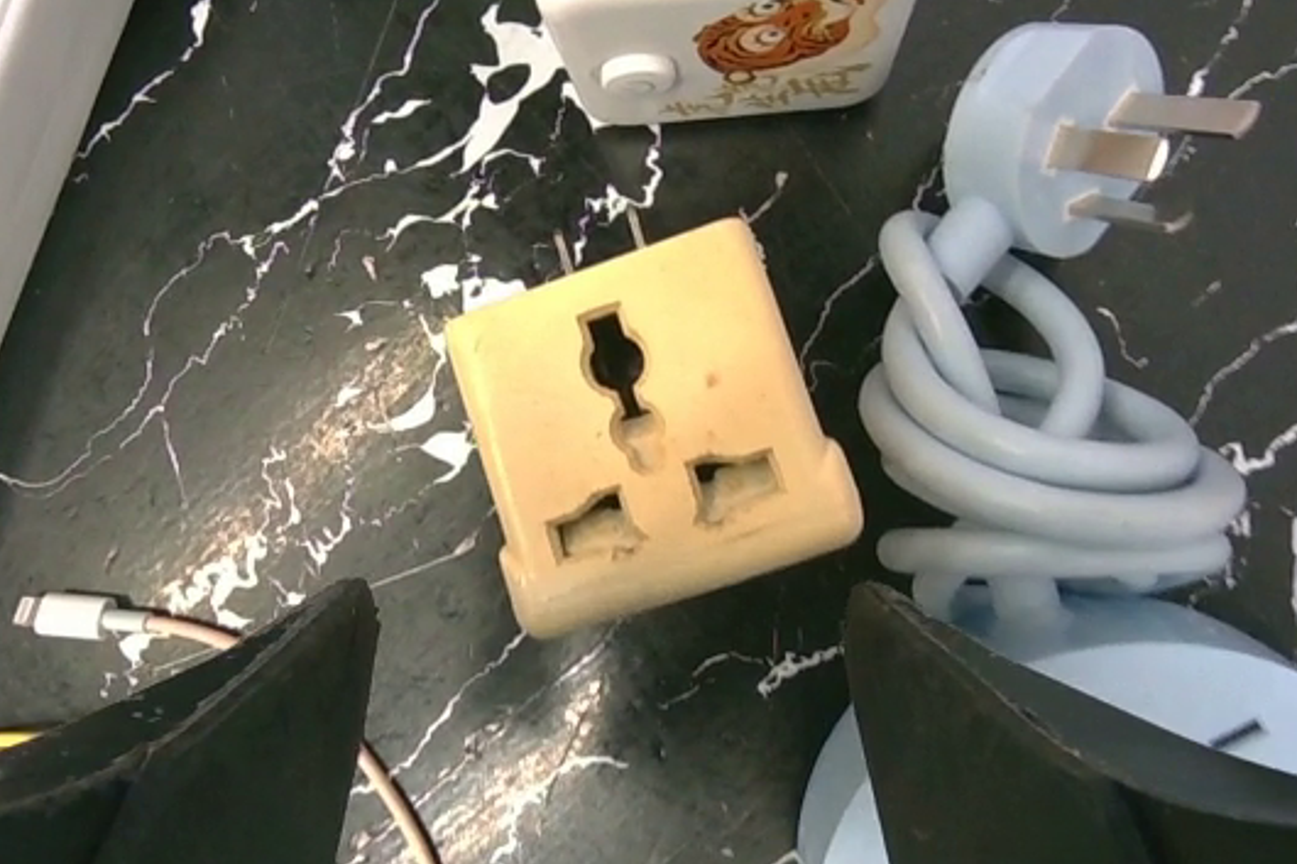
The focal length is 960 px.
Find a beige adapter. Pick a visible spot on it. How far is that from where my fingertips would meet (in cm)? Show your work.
Where the fingertips would meet: pixel (607, 603), depth ≈ 14.9 cm
Beige adapter: pixel (661, 461), depth ≈ 12.3 cm
Forward = object depth - fingertip depth = 12.3 - 14.9 = -2.6 cm
Right of the fingertips ≈ 0.7 cm
Down from the fingertips ≈ -2.1 cm
Distance = √(forward² + right² + down²) = √((-2.6)² + 0.7² + (-2.1)²) = 3.4 cm
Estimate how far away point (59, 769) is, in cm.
7.8
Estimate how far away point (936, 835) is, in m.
0.11
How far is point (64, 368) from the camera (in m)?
0.20
